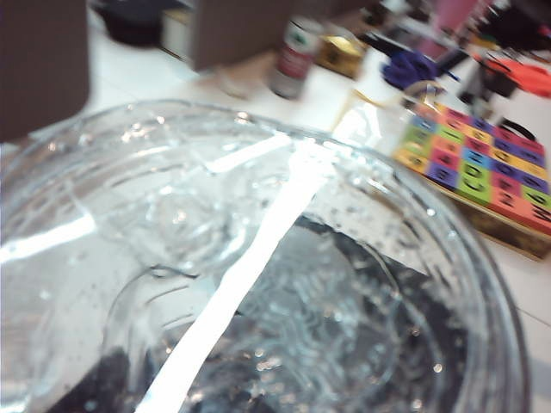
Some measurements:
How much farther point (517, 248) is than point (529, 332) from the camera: 0.12 meters.
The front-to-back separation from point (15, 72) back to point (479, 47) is 1.06 meters.
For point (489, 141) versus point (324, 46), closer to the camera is point (489, 141).
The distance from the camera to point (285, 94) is 0.79 meters.
